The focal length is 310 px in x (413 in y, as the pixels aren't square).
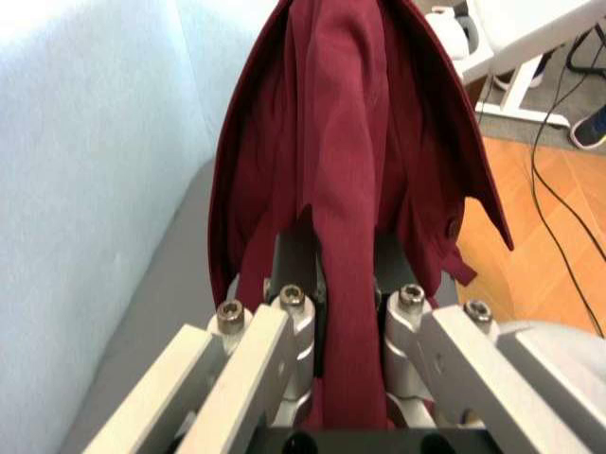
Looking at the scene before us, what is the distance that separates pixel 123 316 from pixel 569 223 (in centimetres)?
152.5

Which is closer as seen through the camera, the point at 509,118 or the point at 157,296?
the point at 157,296

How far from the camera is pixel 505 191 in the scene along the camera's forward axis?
1277 mm

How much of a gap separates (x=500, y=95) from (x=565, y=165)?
0.421 metres

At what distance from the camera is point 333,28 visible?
121 millimetres

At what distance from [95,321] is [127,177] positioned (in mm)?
193

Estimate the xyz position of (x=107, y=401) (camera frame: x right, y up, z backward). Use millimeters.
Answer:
(-320, -215, -506)

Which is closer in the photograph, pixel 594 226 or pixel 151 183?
pixel 151 183

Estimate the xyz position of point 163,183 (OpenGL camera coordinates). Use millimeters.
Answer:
(-290, 71, -650)

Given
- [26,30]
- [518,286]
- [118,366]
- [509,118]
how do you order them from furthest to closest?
1. [509,118]
2. [518,286]
3. [118,366]
4. [26,30]

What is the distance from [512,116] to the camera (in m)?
1.541

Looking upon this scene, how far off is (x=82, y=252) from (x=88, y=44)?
0.234 m

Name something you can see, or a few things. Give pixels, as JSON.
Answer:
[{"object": "red cloth", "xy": [345, 189]}]

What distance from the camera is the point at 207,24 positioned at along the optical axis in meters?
0.612

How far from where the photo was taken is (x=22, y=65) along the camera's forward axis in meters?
0.376

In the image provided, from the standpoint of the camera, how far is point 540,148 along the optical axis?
4.657 feet

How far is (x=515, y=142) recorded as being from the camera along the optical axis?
1440 mm

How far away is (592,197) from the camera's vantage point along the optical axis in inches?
49.72
